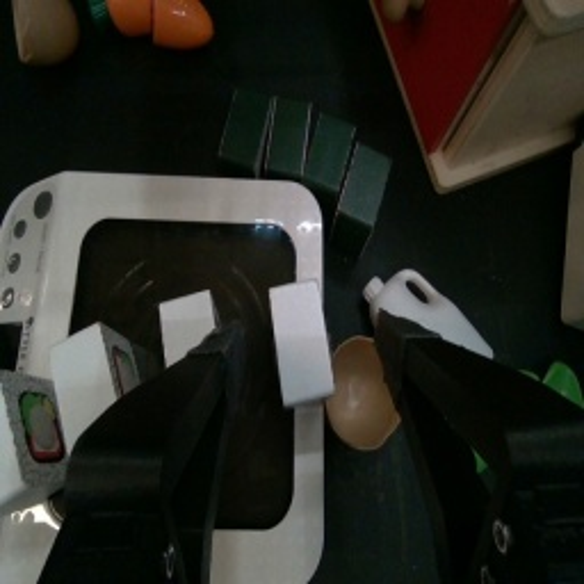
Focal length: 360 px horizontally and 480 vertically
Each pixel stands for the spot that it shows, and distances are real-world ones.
**Question:** How much distance lies between point (473, 153) and point (14, 461), point to point?
**Answer:** About 0.254 m

**Question:** Which is nearer to the camera, would you say: point (578, 274) or point (14, 461)?
**Answer:** Point (14, 461)

**Question:** Point (231, 33): how much farther than point (473, 153)?
**Answer:** About 0.038 m

**Question:** Report the depth value at point (569, 272).
**Answer:** About 0.212 m

**Question:** Which is closer to where the photo was taken from, point (505, 117) or point (516, 158)?
**Answer:** Point (505, 117)

**Question:** Estimate the real-world distance between point (231, 33) and point (578, 274).
**Answer:** About 0.253 m

**Question:** Straight-line distance, point (516, 158) to point (569, 272)?
**Answer:** About 0.062 m

